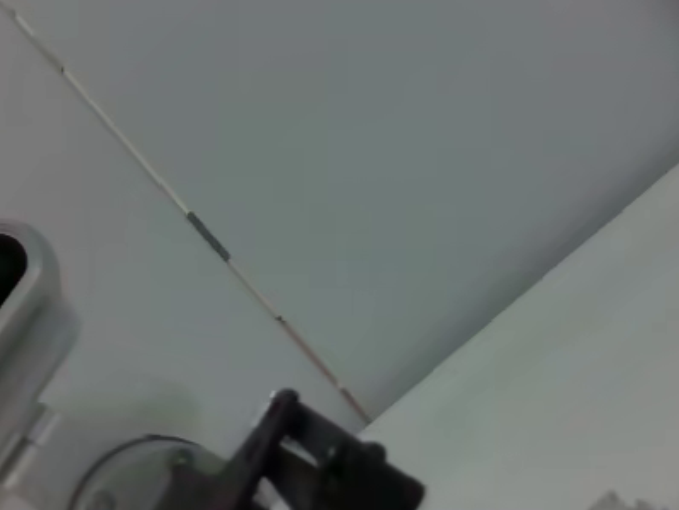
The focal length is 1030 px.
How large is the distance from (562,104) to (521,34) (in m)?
0.060

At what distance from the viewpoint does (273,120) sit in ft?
2.300

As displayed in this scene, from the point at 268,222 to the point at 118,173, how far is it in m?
0.107

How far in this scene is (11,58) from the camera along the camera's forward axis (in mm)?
654

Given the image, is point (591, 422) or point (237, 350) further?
point (237, 350)

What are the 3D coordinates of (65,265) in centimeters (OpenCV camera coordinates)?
(-18.3, 0.7, 69.2)

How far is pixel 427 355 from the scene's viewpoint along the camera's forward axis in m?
0.770

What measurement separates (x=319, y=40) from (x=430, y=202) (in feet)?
0.456

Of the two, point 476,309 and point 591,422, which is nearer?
point 591,422

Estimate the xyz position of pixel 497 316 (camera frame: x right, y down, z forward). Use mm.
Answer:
(119, 46, 777)

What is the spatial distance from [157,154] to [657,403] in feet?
1.154

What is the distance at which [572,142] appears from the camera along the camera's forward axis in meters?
0.755

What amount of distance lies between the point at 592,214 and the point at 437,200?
0.408 ft

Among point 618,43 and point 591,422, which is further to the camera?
point 618,43

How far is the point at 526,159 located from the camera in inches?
29.53

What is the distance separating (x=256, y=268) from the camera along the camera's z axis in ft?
2.372

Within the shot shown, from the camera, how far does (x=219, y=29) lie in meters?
0.678

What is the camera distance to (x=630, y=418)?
570 millimetres

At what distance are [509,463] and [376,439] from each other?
0.494ft

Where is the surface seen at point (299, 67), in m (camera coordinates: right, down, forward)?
(-0.027, -0.125, 0.696)

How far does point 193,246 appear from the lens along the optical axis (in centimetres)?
70.9
